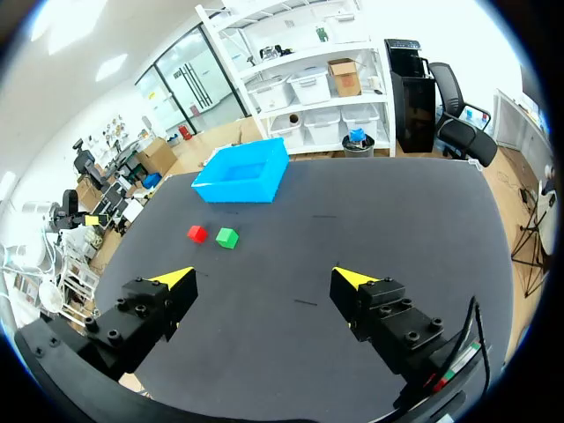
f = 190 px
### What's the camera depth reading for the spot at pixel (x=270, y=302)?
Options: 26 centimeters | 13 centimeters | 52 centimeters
26 centimeters

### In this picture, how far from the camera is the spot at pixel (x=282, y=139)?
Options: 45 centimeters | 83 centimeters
45 centimeters

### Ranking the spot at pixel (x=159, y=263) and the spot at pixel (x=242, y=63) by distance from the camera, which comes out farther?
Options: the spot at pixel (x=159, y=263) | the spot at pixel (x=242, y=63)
the spot at pixel (x=242, y=63)

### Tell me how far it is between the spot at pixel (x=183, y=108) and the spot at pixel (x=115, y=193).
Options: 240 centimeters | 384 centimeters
240 centimeters

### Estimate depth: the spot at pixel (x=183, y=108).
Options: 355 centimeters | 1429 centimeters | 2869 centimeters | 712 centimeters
355 centimeters

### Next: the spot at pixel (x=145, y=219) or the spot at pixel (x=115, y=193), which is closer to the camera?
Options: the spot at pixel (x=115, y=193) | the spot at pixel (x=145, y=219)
the spot at pixel (x=145, y=219)

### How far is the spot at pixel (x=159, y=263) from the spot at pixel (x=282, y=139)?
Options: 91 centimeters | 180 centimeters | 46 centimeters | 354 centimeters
46 centimeters

